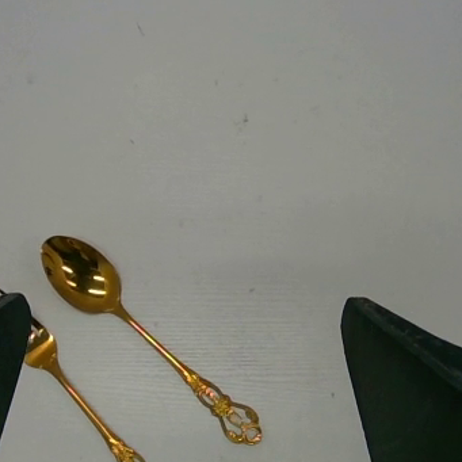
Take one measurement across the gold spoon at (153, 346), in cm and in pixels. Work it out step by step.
Actual size: about 20.0 cm
Edges: (47, 240), (251, 444)
Size in the image = sqrt((251 - 47)^2 + (444 - 240)^2) = 288 px
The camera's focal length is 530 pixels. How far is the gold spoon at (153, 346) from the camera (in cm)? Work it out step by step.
Depth = focal length * actual size / size in the image = 530 * 20.0 / 288 = 36.8 cm
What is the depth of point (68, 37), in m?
0.469
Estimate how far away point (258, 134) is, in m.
0.428
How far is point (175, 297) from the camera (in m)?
0.389
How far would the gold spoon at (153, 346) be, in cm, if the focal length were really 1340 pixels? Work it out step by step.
Depth = focal length * actual size / size in the image = 1340 * 20.0 / 288 = 93.1 cm
